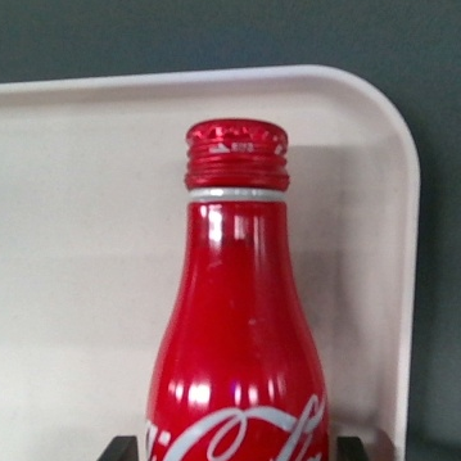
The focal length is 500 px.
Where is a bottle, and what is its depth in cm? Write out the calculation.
Pixel: (236, 403)
Edge pixels: (158, 357), (317, 357)
Span in the image = 317 - 158 = 159 px
Physical span ~ 4.3 cm
Depth = focal length * physical span / span in the image = 500 * 4.3 / 159 = 13.5 cm
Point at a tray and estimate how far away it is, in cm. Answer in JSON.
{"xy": [14, 211], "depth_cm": 18.6}
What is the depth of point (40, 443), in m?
0.193
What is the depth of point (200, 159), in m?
0.127
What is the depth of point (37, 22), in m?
0.177
